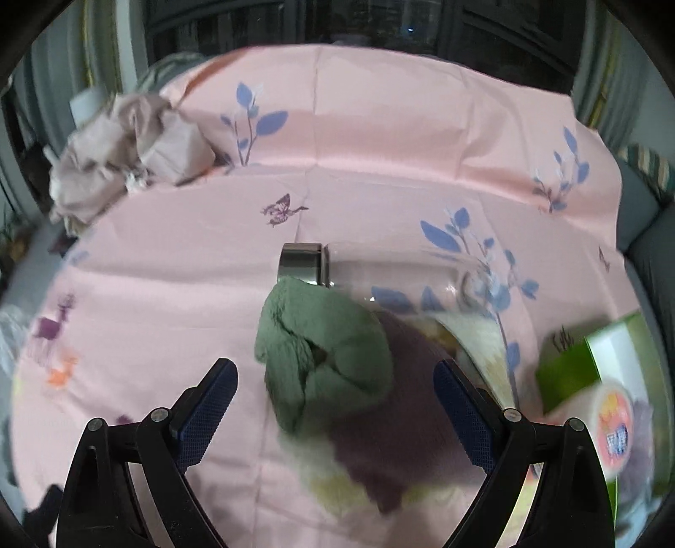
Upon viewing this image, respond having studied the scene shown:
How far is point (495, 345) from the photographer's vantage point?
0.144m

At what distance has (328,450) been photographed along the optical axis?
0.119 metres

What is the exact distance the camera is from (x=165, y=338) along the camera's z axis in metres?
0.198

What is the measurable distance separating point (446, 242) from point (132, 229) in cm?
40.9

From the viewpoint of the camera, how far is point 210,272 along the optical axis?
0.791ft

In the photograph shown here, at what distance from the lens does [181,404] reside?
7.1cm

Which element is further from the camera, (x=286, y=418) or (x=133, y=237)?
(x=133, y=237)

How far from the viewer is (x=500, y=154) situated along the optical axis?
0.341 meters

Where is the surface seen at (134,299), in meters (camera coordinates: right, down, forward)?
(-0.211, 0.012, 0.215)

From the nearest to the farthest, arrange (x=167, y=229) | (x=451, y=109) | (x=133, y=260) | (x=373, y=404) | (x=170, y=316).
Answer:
(x=373, y=404)
(x=170, y=316)
(x=133, y=260)
(x=167, y=229)
(x=451, y=109)

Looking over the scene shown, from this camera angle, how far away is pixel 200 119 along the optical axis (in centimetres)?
33.4

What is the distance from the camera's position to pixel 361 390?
127 mm

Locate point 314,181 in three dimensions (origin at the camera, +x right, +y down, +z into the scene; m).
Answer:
(-0.029, -0.151, 0.343)

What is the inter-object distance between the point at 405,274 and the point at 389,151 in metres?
0.284

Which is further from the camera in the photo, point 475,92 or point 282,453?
point 475,92

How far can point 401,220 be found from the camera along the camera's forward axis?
0.300 meters

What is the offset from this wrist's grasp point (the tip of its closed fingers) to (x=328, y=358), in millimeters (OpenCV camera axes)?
(-5, 1, 7)

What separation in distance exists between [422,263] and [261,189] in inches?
9.58

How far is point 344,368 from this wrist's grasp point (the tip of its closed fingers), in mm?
7

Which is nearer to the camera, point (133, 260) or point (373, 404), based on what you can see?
point (373, 404)

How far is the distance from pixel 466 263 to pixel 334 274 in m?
0.109

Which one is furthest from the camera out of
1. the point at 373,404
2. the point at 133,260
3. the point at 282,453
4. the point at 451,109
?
the point at 451,109

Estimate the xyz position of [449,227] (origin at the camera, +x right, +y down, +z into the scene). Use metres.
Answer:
(0.142, -0.076, 0.297)

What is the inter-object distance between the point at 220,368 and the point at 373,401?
7.8cm

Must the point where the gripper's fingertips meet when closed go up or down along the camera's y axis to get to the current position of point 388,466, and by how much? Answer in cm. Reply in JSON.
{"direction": "down", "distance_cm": 5.4}

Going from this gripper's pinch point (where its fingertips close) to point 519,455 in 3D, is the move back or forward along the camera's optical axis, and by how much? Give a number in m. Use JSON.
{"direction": "back", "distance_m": 0.082}

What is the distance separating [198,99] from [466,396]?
0.519m
